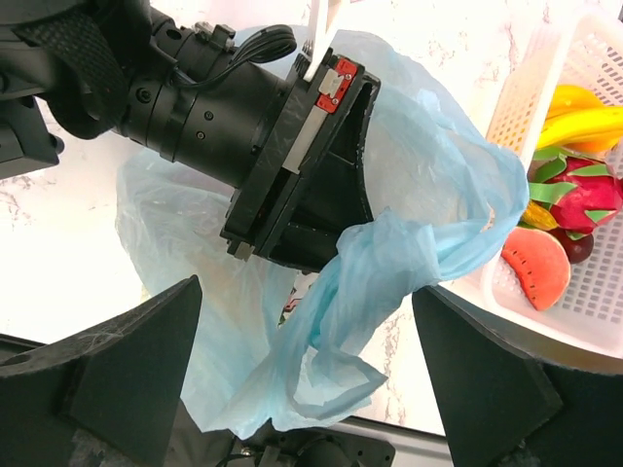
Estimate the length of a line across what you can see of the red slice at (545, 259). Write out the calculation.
Actual span ≈ 6.3 cm
Edges: (518, 276), (562, 249)
Span in pixels = sqrt((562 - 518)^2 + (276 - 249)^2) = 52 px
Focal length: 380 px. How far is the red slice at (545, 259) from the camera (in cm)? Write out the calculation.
Depth = focal length * actual span / span in pixels = 380 * 6.3 / 52 = 46.0 cm
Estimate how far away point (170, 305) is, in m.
0.12
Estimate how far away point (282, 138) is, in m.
0.15
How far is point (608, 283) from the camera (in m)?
0.49
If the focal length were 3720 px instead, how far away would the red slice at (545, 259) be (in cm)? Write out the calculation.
Depth = focal length * actual span / span in pixels = 3720 * 6.3 / 52 = 450.7 cm
